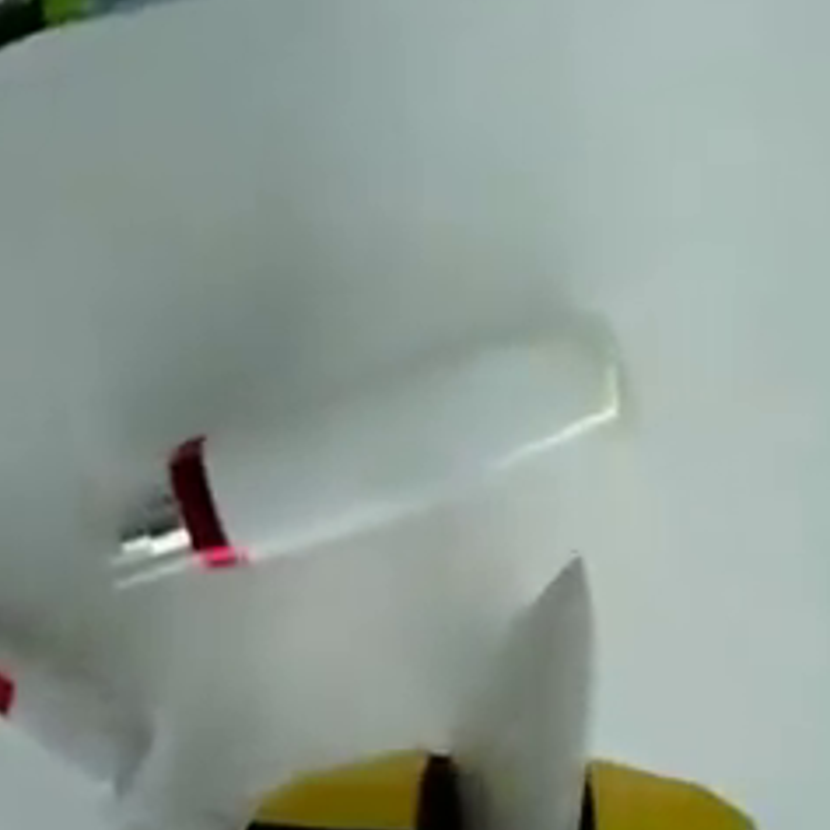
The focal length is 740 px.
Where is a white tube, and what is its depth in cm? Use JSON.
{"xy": [260, 492], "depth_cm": 19.2}
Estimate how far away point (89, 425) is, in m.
0.227
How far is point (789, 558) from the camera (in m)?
0.238
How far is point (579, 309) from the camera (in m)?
0.238
